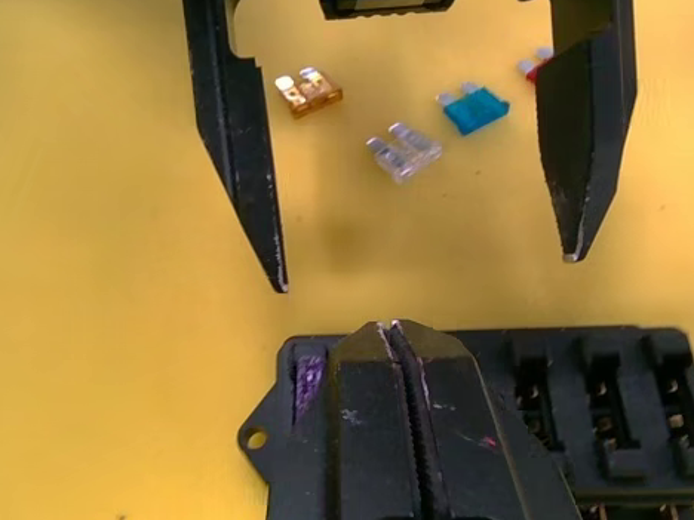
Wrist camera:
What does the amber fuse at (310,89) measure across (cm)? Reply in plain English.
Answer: The span of the amber fuse at (310,89) from edge to edge is 1.7 cm.
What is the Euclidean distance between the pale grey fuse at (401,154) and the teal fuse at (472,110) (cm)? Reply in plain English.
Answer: Measured point to point, the pale grey fuse at (401,154) and the teal fuse at (472,110) are 2.9 cm apart.
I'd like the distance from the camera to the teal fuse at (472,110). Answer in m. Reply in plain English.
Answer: In this image, the depth of the teal fuse at (472,110) is roughly 0.188 m.
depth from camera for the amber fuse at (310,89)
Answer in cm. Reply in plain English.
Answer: The camera is separated from the amber fuse at (310,89) by 19.1 cm.
